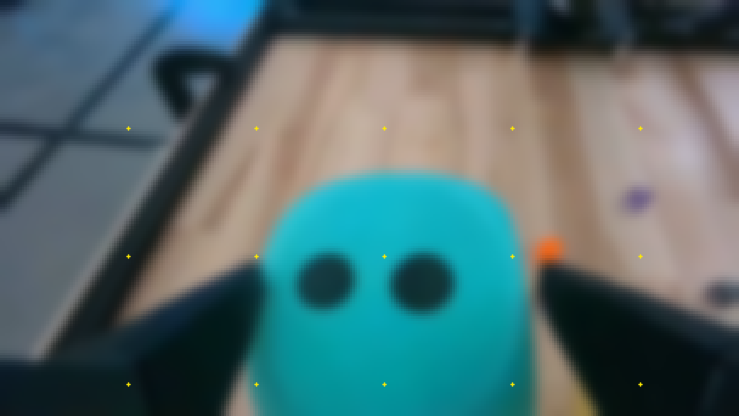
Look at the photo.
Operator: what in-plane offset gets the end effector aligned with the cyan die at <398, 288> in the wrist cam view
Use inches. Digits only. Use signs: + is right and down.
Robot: -0.1, 0.0
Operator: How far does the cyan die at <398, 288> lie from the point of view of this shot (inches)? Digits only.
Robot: 4.1
